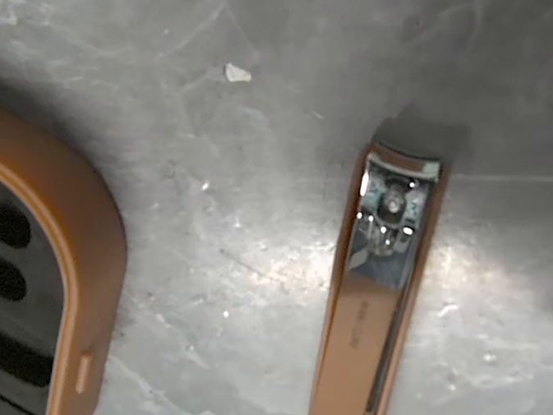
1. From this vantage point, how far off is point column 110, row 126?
I'd say 144 mm.
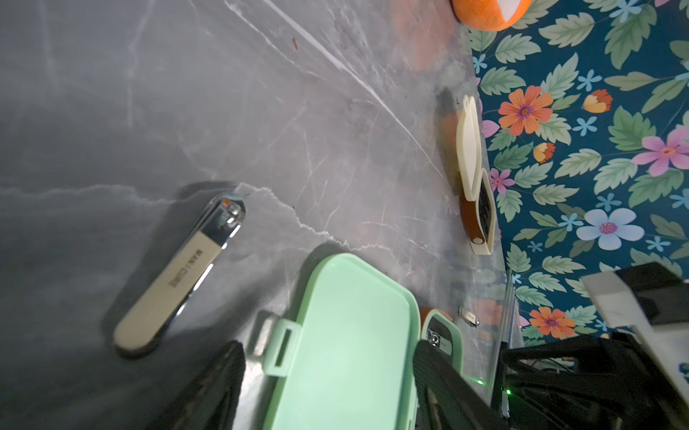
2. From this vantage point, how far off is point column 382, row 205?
I'd say 179 mm.
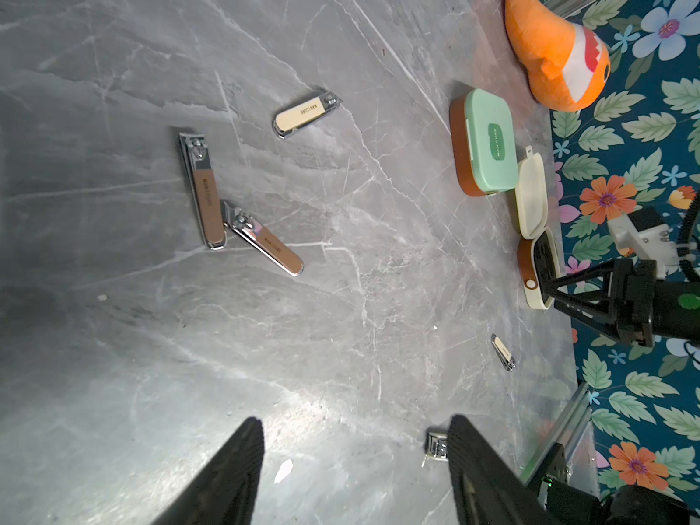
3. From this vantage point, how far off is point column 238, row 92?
I'd say 183 mm.
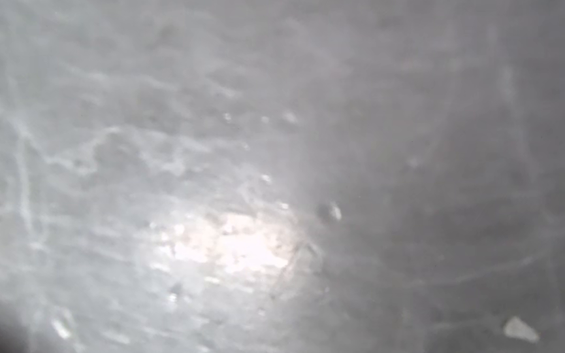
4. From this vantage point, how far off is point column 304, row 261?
I'd say 69 mm.
